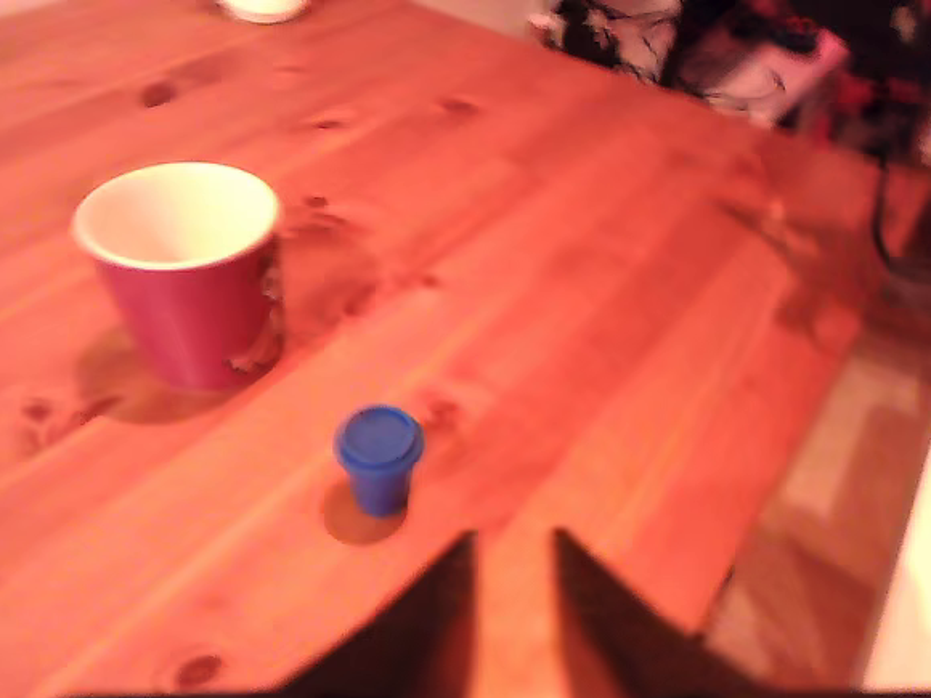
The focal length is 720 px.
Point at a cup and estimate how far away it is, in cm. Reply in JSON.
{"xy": [182, 273], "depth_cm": 29.4}
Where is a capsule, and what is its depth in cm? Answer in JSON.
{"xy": [378, 456], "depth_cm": 28.6}
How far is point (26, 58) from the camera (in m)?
0.59
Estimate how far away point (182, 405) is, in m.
0.35
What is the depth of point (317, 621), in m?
0.28
